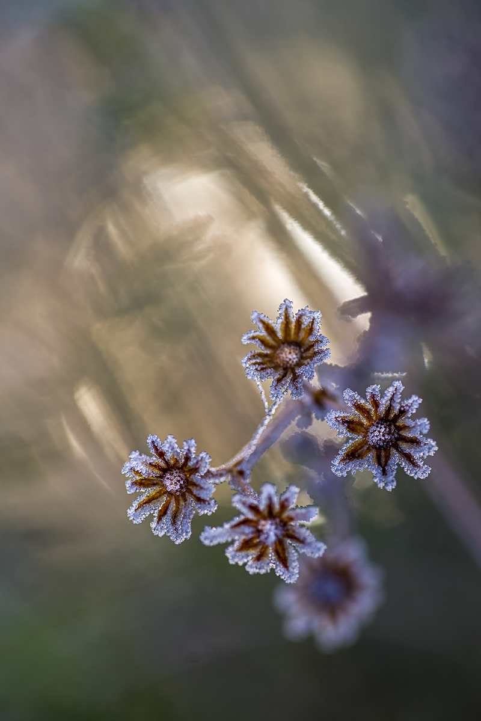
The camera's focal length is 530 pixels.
1. Is the breadth of the dried flower cluster near (275,515) smaller than 1 cm?
no
2. Give the depth of the star-shaped seed pod near (268,533) relative to the camera. A rough figure will do.
4 cm
